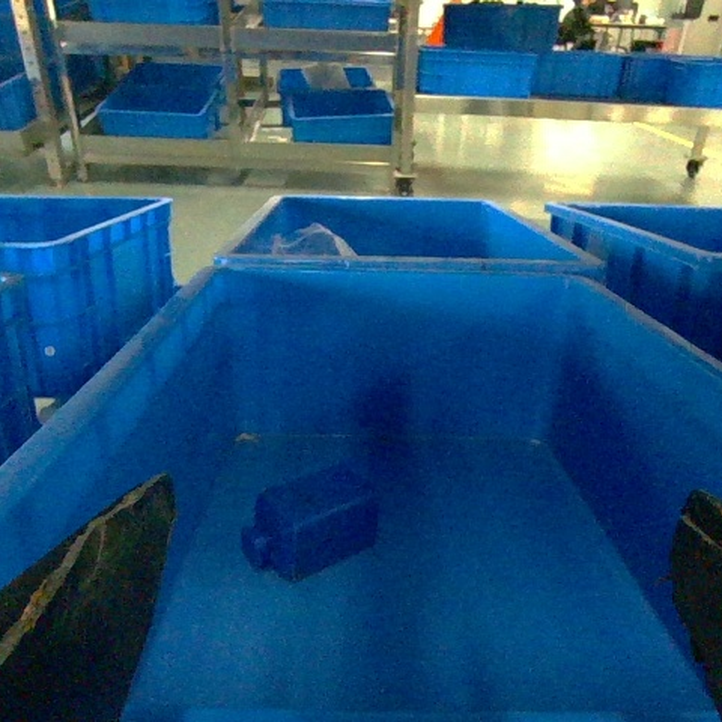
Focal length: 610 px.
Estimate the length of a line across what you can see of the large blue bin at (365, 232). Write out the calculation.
Real span ≈ 34.3 cm
Edge pixels: (240, 228), (564, 240)
Span in pixels = √((564 - 240)² + (240 - 228)²) = 324 px
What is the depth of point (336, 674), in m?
0.328
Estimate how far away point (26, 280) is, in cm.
57.0
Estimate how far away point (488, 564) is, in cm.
40.9
